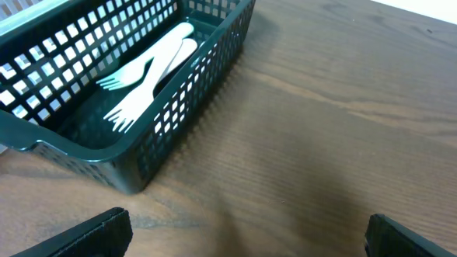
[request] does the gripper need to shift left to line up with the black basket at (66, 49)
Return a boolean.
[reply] True
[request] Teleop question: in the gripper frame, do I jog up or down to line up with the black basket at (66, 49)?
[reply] up
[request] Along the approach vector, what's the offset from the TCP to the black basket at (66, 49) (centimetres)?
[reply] 15.2
